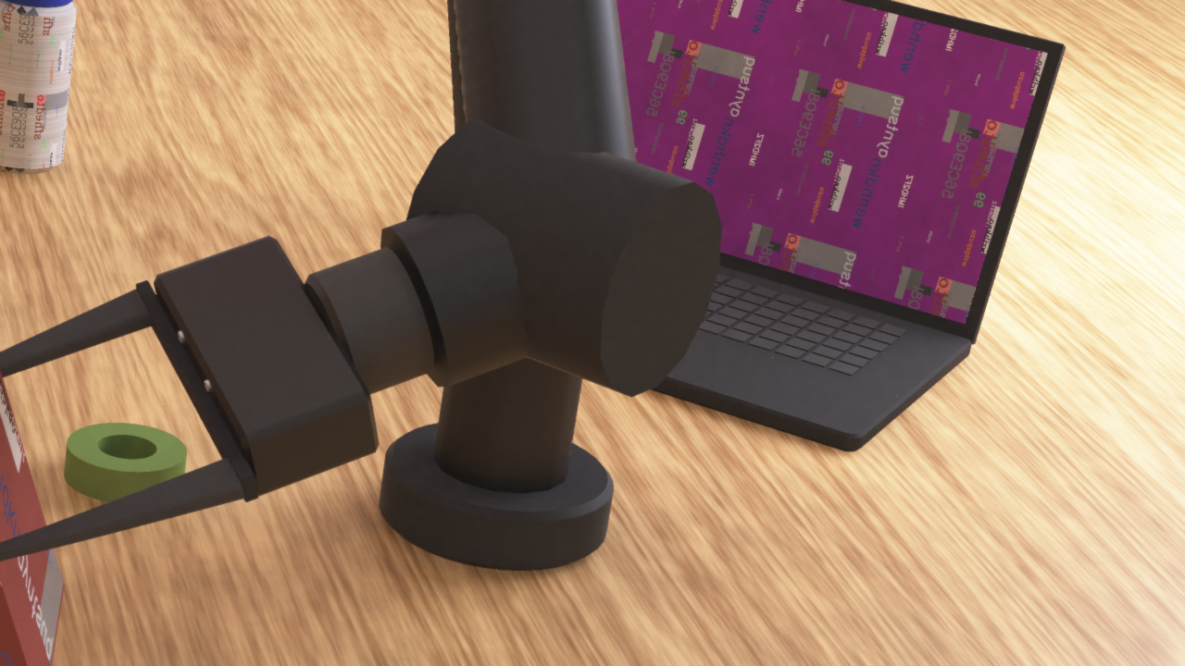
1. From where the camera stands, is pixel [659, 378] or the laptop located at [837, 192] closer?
Pixel [659, 378].
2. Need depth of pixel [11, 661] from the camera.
Approx. 116 cm.
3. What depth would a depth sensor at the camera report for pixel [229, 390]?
Approx. 114 cm.
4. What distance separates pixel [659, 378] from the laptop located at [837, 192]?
Approx. 75 cm.
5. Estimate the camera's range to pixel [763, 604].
Approx. 149 cm.
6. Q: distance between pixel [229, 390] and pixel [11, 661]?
Approx. 15 cm.
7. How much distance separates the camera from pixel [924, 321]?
Approx. 191 cm.
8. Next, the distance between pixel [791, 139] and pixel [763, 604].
Approx. 55 cm.
